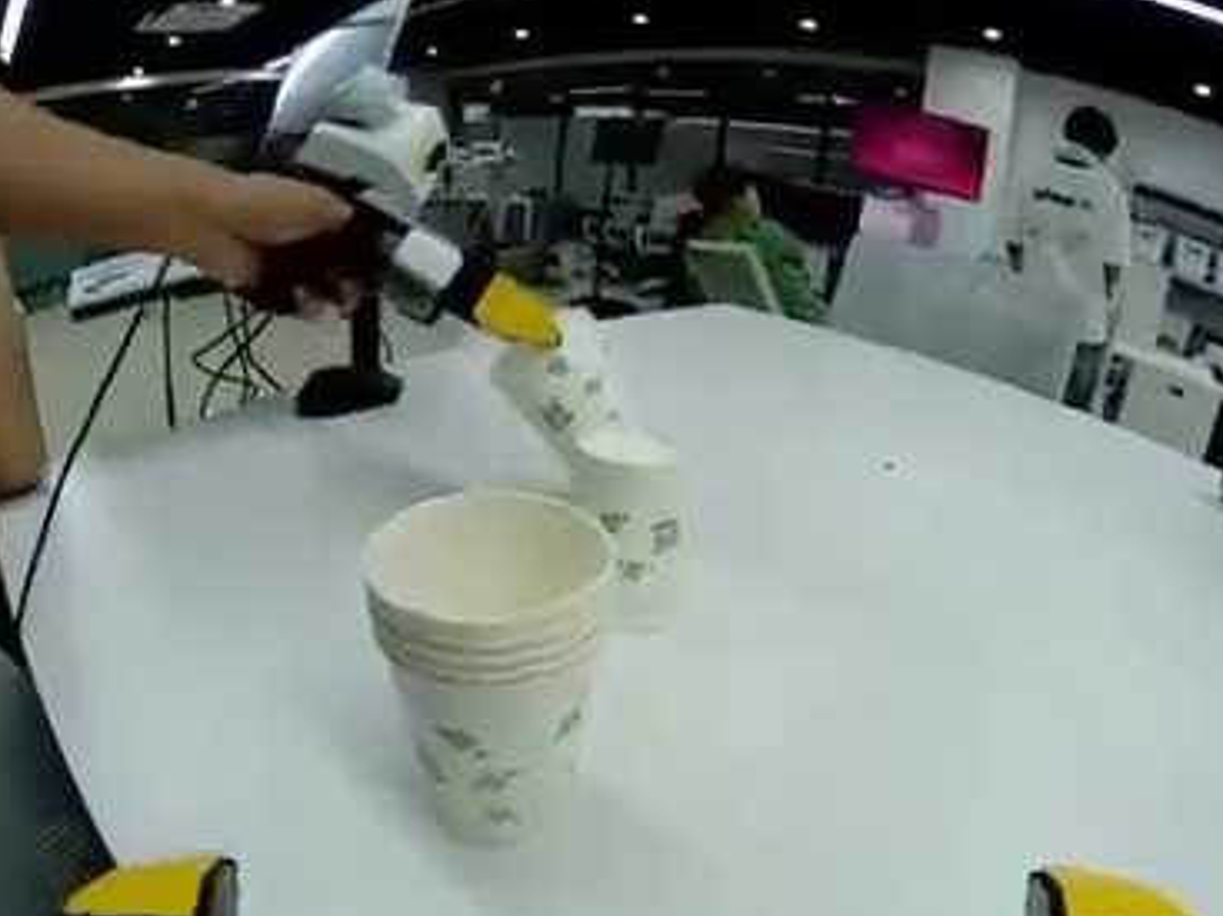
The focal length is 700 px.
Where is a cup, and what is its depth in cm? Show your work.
Location: (561, 388)
Edges: (520, 415), (605, 356)
Size in the image = √((605 - 520)² + (415 - 356)²) = 103 px
True size ≈ 5.7 cm
Depth = focal length · true size / size in the image = 700 · 5.7 / 103 = 38.7 cm
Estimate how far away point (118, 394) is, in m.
2.532
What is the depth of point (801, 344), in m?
1.041
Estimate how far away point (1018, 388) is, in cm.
101.5
